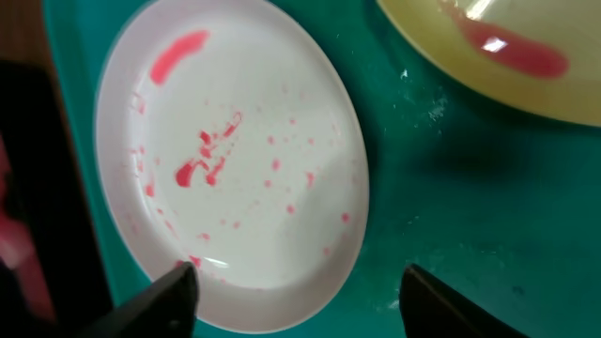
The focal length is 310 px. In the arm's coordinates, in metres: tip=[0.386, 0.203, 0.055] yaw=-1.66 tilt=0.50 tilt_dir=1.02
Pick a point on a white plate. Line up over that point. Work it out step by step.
White plate: at (223, 95)
Going straight down, the gripper lands at: (350, 218)
Offset right in the image: about -0.077 m
Offset up in the image: about 0.057 m
Image right, in the arm's axes = (cos(yaw), sin(yaw)) = (cos(-1.66), sin(-1.66)) = (-0.089, -0.996)
Image up, in the arm's axes = (-sin(yaw), cos(yaw)) = (0.996, -0.089)
Move = offset right * image right + offset up * image up = -0.077 * (-0.089, -0.996) + 0.057 * (0.996, -0.089) = (0.064, 0.072) m
Target = tip + move = (0.386, 0.203) + (0.064, 0.072) = (0.450, 0.275) m
Distance to move = sqrt(0.064^2 + 0.072^2) = 0.096 m
Already lined up (within 0.02 m)? 0.096 >= 0.02, so no
